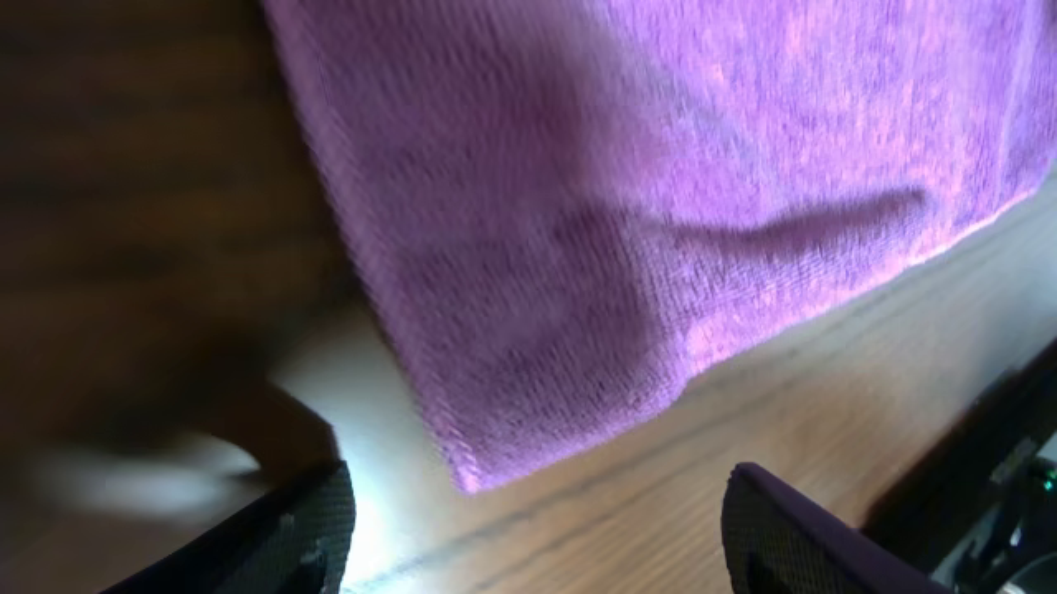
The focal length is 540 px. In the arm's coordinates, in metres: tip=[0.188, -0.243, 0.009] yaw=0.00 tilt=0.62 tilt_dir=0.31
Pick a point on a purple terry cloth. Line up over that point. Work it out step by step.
Purple terry cloth: pixel (636, 174)
Spot straight below the gripper: (496, 457)
Offset right in the picture ≈ 0.035 m
Offset up in the picture ≈ 0.053 m
Picture right, in the arm's axes = (cos(yaw), sin(yaw)) = (cos(0.00), sin(0.00)) = (1.000, 0.000)
Picture up, in the arm's axes = (-sin(yaw), cos(yaw)) = (0.000, 1.000)
Move = offset right * picture right + offset up * picture up = 0.035 * (1.000, 0.000) + 0.053 * (0.000, 1.000) = (0.035, 0.053) m
Target = tip + move = (0.188, -0.243) + (0.035, 0.053) = (0.223, -0.190) m
Distance to move = sqrt(0.035^2 + 0.053^2) = 0.064 m
Already lined up (within 0.02 m)? 0.064 >= 0.02, so no
